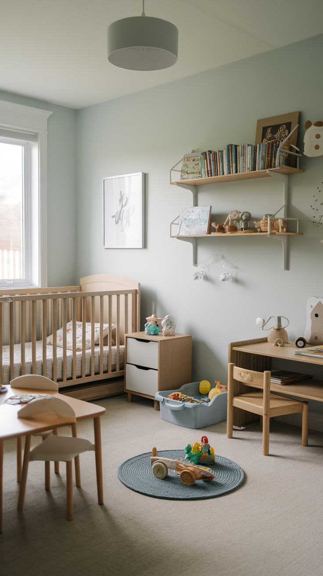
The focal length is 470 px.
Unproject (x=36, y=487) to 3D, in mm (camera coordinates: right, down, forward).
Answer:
(-594, 949, 2221)

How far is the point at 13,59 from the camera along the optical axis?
11.1 feet

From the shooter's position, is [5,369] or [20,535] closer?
[20,535]

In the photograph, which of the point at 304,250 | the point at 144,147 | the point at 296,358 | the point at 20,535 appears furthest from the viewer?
the point at 144,147

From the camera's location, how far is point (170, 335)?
361cm

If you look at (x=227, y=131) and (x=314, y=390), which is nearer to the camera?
(x=314, y=390)

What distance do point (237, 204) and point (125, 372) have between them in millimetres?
1559

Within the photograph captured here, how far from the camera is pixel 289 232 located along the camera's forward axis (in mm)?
3041

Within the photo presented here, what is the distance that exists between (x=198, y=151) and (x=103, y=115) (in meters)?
1.27

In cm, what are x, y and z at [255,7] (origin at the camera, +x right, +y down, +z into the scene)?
(52, -157, 262)

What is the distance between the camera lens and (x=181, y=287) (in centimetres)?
383

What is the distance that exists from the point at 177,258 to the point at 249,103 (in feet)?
4.23

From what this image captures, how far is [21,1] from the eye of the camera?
2.60 metres

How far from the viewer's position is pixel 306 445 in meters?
2.76

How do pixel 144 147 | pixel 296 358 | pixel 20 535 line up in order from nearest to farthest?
1. pixel 20 535
2. pixel 296 358
3. pixel 144 147

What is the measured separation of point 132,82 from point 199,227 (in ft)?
4.55

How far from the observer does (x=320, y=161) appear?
2.94 m

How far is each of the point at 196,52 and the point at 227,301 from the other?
1.77 metres

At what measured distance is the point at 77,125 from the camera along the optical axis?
4.71 m

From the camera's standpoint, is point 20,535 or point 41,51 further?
point 41,51

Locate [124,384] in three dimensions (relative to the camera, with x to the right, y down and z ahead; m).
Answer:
(-0.30, 0.78, 3.79)

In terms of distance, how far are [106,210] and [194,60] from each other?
1571mm

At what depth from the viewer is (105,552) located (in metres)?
1.71
